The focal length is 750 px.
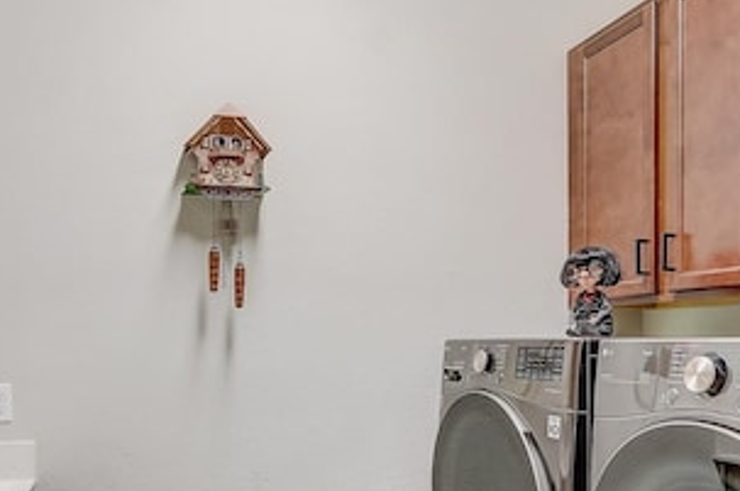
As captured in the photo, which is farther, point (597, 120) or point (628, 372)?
point (597, 120)

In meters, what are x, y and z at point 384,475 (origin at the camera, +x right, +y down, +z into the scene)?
(0.04, 0.76, 2.44)

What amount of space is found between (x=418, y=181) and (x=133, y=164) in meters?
0.94

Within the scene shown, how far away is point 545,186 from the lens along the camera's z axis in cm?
274

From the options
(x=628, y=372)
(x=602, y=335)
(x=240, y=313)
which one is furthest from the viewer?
(x=240, y=313)

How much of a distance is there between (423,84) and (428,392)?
1.02m

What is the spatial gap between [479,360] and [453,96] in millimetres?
1010

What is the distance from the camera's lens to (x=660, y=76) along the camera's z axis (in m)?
2.36

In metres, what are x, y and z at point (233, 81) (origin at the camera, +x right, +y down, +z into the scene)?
(-0.44, -0.51, 2.40)

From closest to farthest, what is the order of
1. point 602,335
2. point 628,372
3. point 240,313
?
point 628,372 < point 602,335 < point 240,313

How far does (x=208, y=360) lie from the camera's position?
7.47ft

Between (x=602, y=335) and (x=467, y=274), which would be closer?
(x=602, y=335)

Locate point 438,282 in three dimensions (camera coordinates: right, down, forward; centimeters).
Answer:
(22, 13, 257)

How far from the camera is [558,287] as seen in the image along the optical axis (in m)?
2.70

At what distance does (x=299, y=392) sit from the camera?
93.3 inches

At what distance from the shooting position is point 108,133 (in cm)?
226

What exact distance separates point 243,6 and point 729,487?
6.19 feet

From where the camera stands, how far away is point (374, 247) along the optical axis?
2505 mm

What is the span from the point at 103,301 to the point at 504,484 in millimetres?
1254

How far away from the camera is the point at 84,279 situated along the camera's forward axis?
2.18 m

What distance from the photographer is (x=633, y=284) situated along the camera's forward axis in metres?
2.39

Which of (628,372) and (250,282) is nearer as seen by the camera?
(628,372)

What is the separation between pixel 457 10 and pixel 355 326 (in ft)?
3.68
